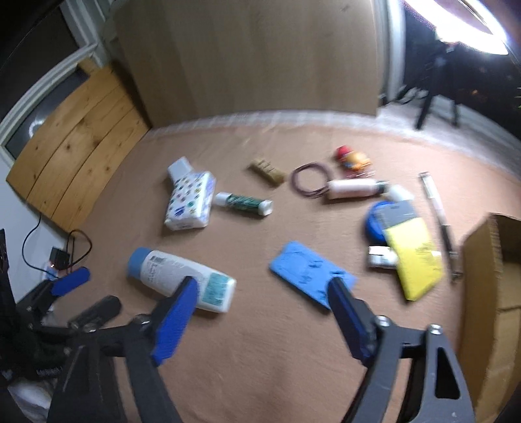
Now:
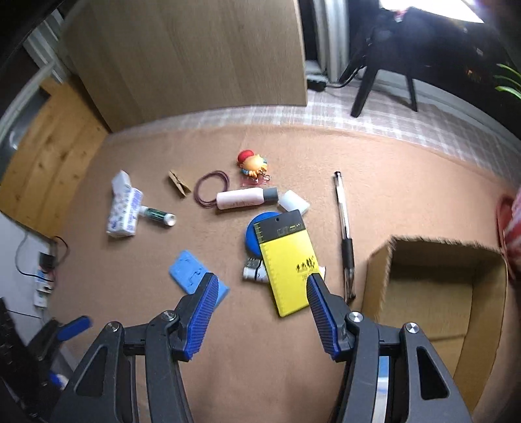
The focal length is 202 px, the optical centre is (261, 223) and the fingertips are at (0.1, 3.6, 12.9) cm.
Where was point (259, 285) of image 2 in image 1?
[383, 272]
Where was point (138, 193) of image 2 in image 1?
[211, 180]
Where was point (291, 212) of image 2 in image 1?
[403, 202]
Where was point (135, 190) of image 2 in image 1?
[209, 175]
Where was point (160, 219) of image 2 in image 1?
[251, 207]
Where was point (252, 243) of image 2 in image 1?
[375, 230]
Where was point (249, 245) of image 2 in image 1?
[372, 233]
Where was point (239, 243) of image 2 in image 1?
[357, 232]
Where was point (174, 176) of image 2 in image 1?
[262, 165]
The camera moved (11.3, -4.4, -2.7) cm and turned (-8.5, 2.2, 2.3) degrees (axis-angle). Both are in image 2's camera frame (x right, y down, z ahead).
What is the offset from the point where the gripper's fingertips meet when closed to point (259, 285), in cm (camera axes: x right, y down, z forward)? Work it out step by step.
Same point in image 1: (383, 272)
Lens distortion: too large to triangulate
Depth ≈ 19.6 cm
Right of the camera ≈ -0.3 cm
Down from the camera ≈ 6.2 cm
Offset = (right, down, depth) - fingertips = (-0.3, 6.2, 19.6) - (0.1, 3.6, 12.9) = (-0.4, 2.6, 6.7) cm
If I closed now, would that point be between the fingertips? no
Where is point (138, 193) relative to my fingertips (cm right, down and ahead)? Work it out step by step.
Same point in image 1: (211, 180)
Lens distortion: too large to triangulate
Depth ≈ 27.3 cm
Right of the camera ≈ -19.5 cm
Down from the camera ≈ -4.7 cm
Offset = (right, down, depth) - fingertips = (-19.5, -4.7, 27.3) - (0.1, 3.6, 12.9) = (-19.6, -8.3, 14.4) cm
If I closed now, would that point be between the fingertips? no
